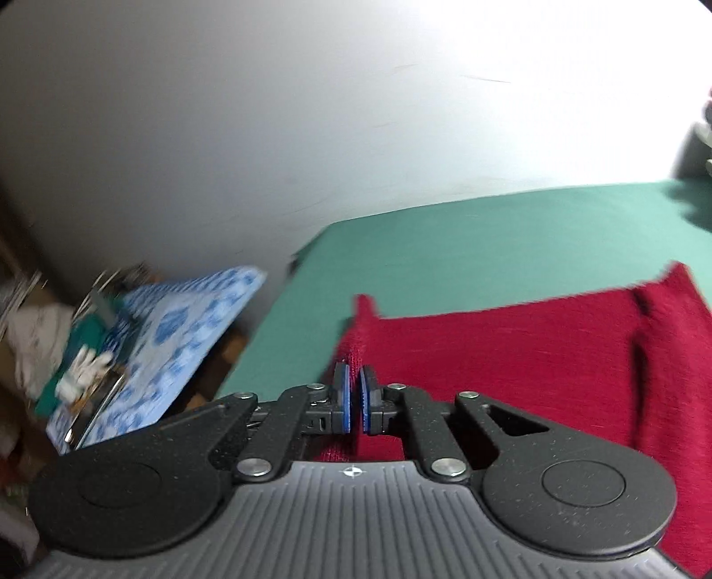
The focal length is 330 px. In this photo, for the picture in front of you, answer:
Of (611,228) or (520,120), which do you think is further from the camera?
(520,120)

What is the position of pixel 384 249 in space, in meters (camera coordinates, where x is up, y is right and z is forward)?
(0.046, 0.031, 0.359)

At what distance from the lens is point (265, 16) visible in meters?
0.271

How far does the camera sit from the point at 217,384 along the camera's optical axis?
1.711 feet

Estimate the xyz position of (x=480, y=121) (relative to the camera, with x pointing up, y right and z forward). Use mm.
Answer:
(178, 131, 298)

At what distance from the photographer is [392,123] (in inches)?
13.14

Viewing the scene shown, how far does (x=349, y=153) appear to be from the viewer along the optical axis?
1.244ft

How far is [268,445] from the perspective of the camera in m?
0.064

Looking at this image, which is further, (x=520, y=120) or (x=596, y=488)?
(x=520, y=120)

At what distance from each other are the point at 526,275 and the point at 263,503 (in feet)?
0.858

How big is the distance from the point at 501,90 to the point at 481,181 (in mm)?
110

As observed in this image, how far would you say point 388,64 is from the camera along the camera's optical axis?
285 millimetres

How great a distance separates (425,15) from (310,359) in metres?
0.346

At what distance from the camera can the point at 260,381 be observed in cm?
28.3

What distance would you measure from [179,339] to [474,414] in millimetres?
459

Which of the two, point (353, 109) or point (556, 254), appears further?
point (353, 109)

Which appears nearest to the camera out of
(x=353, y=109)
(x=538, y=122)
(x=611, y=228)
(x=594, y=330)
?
(x=594, y=330)

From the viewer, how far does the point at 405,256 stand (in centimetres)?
33.6

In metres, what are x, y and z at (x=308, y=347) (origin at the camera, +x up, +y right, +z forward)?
(-0.050, -0.043, 0.292)

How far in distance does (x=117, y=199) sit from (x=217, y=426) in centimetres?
78.1

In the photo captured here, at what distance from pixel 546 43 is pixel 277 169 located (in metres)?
0.371

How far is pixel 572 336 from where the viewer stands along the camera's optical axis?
0.186 metres

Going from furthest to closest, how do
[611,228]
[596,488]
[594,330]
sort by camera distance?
[611,228]
[594,330]
[596,488]
